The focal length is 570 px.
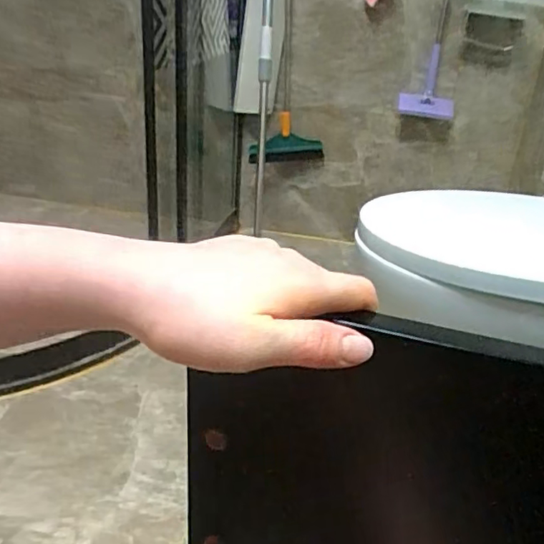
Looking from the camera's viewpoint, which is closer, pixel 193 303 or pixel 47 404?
pixel 193 303

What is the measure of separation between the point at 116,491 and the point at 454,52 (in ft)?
4.167

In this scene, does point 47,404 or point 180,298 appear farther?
point 47,404

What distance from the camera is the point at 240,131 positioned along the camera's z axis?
1.776m

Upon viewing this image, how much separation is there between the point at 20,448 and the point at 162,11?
874 millimetres

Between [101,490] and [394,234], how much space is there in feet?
2.145

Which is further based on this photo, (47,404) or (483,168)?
(483,168)

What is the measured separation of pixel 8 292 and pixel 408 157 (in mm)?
1492

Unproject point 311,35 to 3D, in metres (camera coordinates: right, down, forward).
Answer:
(0.112, -0.645, 1.524)

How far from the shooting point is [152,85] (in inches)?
70.50

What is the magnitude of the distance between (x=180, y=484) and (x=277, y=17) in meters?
1.043

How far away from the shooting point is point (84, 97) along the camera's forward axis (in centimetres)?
182.9

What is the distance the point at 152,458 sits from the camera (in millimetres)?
1063

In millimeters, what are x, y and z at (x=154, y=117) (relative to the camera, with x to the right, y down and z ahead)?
(-377, -519, 1947)

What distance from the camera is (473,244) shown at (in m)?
1.049

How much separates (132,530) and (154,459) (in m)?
0.145

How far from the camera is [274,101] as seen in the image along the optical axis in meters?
1.577

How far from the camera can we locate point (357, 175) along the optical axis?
5.616 feet

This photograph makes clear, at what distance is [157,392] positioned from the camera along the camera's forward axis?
1.217 metres

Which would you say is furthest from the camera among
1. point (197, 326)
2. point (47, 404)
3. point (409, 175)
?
point (409, 175)

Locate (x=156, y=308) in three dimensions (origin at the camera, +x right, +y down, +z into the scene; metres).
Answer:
(-0.048, 0.015, 0.256)

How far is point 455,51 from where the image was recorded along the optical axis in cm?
143.0

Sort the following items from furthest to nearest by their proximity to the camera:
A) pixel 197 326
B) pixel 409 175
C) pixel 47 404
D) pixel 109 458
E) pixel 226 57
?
pixel 409 175
pixel 226 57
pixel 47 404
pixel 109 458
pixel 197 326
